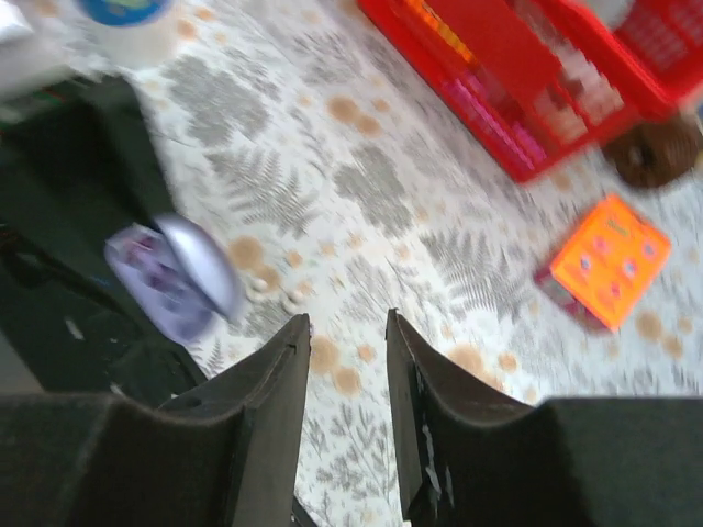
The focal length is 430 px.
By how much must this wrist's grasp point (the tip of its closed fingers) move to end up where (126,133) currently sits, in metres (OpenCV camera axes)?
(-0.101, -0.081, 0.046)

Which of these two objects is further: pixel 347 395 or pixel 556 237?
pixel 556 237

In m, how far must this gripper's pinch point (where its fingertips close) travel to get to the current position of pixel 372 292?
0.37

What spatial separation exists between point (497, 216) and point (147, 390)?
46.7 centimetres

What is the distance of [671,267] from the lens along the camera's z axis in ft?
1.95

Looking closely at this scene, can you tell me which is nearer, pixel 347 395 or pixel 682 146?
pixel 347 395

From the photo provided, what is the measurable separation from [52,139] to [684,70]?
70.8cm

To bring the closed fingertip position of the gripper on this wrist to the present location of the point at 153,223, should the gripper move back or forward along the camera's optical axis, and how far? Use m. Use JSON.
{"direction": "forward", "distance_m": 0.068}

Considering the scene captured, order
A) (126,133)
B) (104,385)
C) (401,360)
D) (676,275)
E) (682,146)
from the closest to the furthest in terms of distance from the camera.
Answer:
(401,360), (126,133), (104,385), (682,146), (676,275)

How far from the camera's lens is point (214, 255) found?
203 millimetres

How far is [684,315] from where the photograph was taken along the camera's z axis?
57.6cm

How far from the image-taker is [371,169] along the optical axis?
560 millimetres

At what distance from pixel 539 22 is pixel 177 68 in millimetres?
434

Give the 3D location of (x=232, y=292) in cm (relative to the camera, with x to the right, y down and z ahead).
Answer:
(-5.8, 1.2, 20.8)

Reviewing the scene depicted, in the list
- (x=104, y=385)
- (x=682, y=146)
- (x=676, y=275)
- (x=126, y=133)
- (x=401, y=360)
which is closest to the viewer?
(x=401, y=360)

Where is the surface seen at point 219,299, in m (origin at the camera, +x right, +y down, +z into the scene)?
(-0.063, 0.015, 0.205)

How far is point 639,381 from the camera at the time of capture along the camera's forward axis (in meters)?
0.54

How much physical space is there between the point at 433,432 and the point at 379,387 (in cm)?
43.9

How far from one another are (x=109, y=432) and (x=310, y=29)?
2.209 feet

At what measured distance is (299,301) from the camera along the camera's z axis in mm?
494

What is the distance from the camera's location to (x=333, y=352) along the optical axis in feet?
1.60

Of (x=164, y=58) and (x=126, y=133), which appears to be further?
(x=164, y=58)

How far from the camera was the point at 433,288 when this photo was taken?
20.83 inches

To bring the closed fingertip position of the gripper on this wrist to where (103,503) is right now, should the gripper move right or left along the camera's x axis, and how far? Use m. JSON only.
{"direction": "left", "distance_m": 0.018}

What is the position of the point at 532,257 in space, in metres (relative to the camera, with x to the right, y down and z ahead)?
(0.236, -0.014, 0.562)

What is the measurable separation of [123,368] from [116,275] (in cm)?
29.3

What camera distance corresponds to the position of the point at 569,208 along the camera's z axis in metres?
0.59
